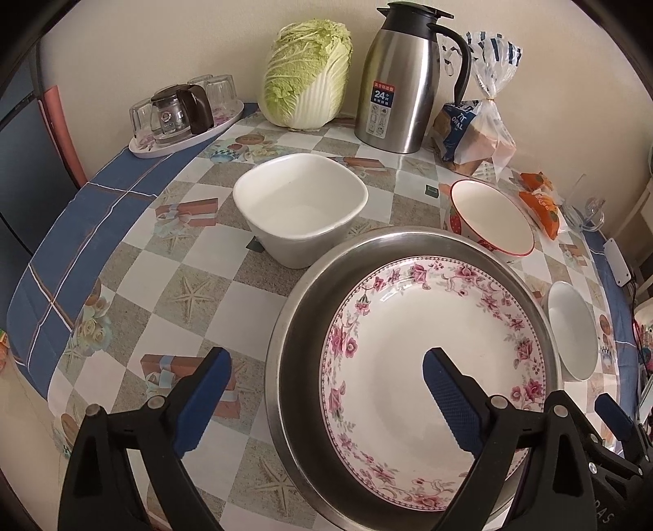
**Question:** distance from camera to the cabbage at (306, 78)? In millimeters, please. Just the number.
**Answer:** 279

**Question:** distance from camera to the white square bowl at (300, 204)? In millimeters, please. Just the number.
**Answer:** 276

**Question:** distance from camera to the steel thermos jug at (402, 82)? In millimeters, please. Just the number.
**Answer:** 270

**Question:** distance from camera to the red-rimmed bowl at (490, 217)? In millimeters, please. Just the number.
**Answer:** 258

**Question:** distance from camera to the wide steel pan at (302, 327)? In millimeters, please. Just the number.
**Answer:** 144

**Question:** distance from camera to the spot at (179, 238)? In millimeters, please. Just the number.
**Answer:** 246

